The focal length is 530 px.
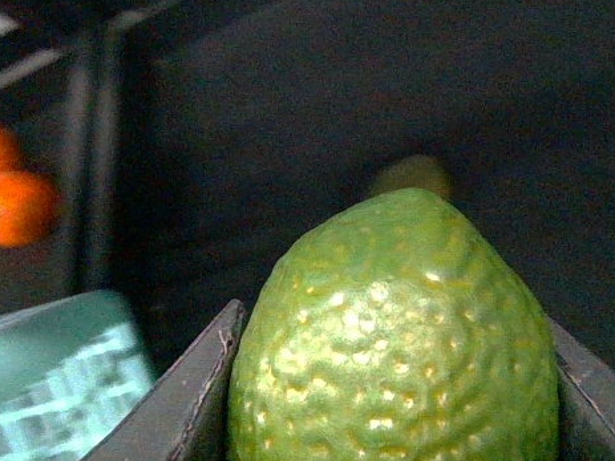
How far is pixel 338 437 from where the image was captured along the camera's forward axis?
0.066m

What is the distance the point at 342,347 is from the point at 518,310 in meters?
0.025

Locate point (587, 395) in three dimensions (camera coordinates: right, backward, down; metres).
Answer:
(0.038, -0.071, 0.022)

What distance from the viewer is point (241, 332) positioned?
0.282 feet

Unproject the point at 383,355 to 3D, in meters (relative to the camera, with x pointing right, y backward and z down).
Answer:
(0.010, -0.066, 0.016)

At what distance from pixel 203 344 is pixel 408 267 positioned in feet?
0.111

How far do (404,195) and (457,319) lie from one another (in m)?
0.024

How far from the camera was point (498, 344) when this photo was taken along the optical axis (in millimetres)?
68

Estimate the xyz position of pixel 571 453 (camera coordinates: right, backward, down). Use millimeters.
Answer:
(38, -75, 32)

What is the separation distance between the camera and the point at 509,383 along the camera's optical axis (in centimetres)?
6.7

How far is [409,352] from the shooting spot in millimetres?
66

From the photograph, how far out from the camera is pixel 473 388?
6.5 cm

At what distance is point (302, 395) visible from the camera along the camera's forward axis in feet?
0.224

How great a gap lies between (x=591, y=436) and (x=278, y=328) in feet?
0.145

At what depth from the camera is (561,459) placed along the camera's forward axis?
0.077 m

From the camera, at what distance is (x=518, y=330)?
0.231ft
